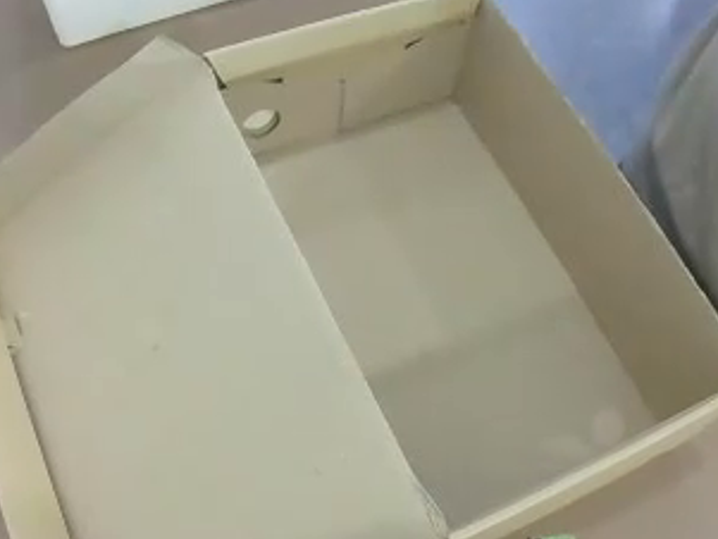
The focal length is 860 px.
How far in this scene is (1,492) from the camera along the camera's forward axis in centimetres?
45.9

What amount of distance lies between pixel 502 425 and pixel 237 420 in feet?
0.626

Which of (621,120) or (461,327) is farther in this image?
(621,120)

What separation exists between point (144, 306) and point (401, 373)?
0.176 meters

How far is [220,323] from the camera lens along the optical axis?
477mm

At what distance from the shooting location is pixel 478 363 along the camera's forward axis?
580 millimetres

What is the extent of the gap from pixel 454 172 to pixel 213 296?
0.249 metres

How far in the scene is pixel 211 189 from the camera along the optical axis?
50.1cm

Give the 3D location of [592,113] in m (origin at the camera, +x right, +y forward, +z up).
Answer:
(0.573, 2.051, 0.380)

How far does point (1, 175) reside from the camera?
535 millimetres

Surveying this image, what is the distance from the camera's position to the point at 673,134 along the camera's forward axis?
733 mm

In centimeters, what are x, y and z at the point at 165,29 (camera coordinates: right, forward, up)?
(-16.1, 70.1, 20.3)

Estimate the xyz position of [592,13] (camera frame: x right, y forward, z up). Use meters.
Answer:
(0.645, 2.253, 0.697)

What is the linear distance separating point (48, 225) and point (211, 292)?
14.5cm

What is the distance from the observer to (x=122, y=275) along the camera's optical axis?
515 millimetres

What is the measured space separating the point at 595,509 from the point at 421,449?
0.401 ft

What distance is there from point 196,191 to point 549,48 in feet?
5.973

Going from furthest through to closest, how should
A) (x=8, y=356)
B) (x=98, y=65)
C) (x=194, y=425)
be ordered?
(x=98, y=65) → (x=8, y=356) → (x=194, y=425)

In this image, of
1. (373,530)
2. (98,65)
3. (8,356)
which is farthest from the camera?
(98,65)

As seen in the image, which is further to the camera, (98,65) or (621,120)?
(621,120)

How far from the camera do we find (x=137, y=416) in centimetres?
48.7

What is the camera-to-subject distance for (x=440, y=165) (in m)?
0.659

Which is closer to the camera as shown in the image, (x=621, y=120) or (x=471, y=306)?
(x=471, y=306)
